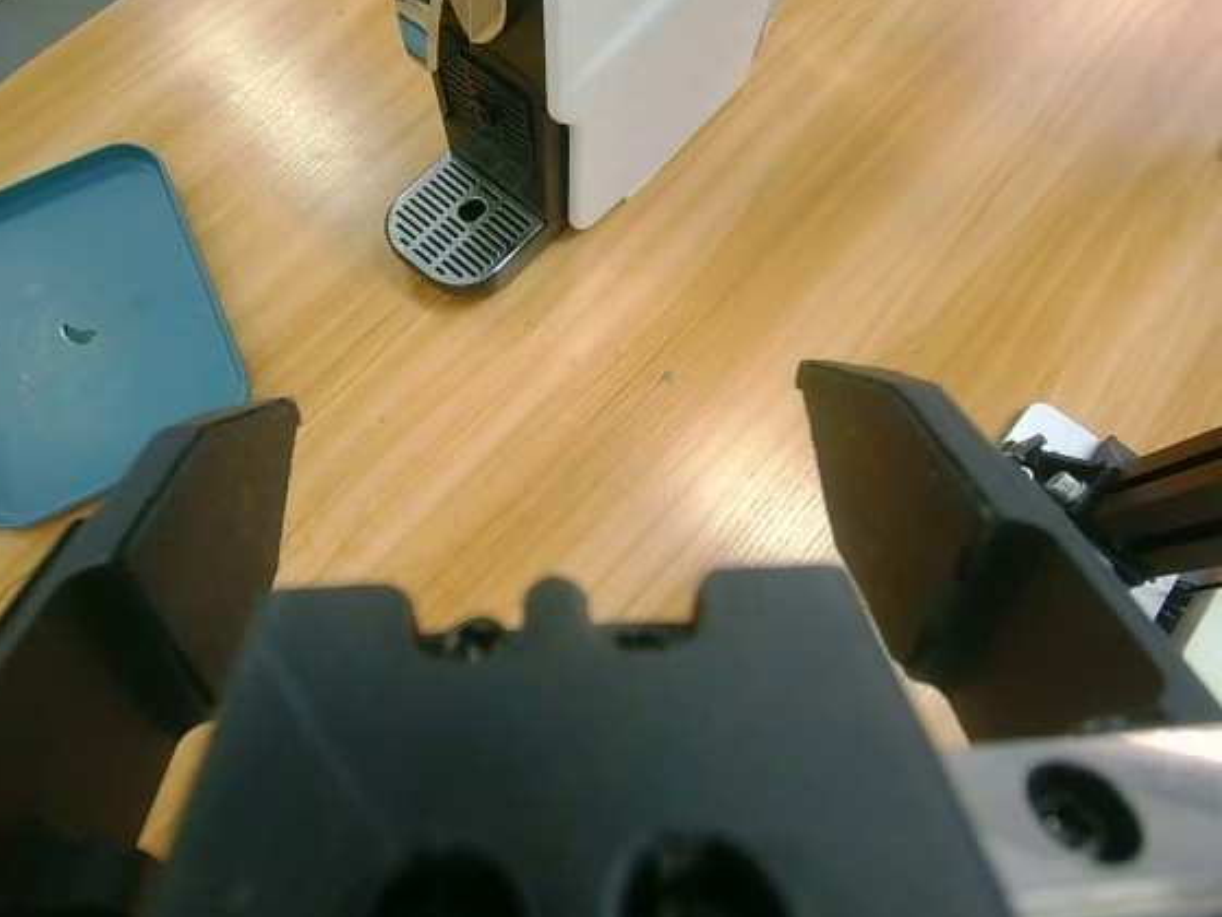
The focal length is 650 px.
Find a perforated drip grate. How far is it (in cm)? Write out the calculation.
Location: (459, 230)
Edges: (426, 277), (495, 189)
Span in pixels = √((495 − 426)² + (277 − 189)²) = 112 px
Physical span ≈ 7.2 cm
Depth = focal length × physical span / span in pixels = 650 × 7.2 / 112 = 41.8 cm
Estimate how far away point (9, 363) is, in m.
0.40
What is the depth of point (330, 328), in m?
0.41
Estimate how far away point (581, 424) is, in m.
0.38
